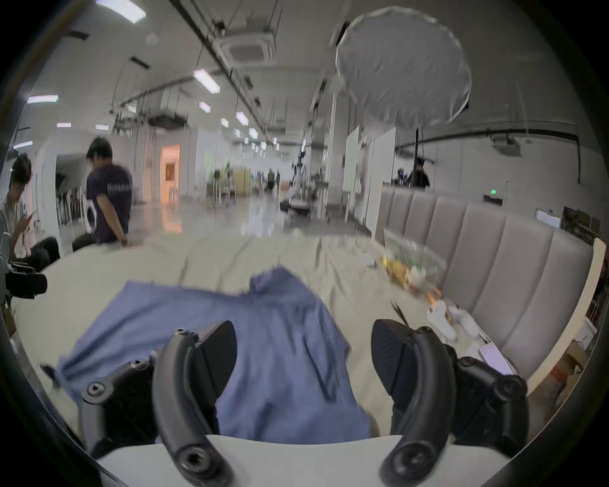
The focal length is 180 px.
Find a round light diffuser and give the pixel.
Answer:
[402,66]

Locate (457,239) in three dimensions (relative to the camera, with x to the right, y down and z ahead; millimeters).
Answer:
(519, -13, 468)

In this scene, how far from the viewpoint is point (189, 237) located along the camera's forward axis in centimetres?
91.6

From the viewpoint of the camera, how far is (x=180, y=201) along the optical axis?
5.658 metres

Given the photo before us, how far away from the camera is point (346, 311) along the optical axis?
1.519ft

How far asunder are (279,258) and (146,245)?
776 mm

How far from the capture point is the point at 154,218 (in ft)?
11.530

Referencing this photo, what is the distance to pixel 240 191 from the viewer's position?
6.791 meters

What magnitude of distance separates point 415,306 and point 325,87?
24.086 feet

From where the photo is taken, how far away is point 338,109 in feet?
16.013

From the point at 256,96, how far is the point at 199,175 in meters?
3.940

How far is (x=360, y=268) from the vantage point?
0.716 metres

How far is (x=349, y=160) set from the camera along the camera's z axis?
3.971 meters

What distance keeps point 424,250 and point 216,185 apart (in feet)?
21.582

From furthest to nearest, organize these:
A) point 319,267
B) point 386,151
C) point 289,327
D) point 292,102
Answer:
1. point 292,102
2. point 386,151
3. point 319,267
4. point 289,327

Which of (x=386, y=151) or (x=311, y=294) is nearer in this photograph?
(x=311, y=294)

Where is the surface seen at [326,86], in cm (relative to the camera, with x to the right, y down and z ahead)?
(77.5, -568.9, 486.4)

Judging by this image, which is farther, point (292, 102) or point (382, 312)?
point (292, 102)
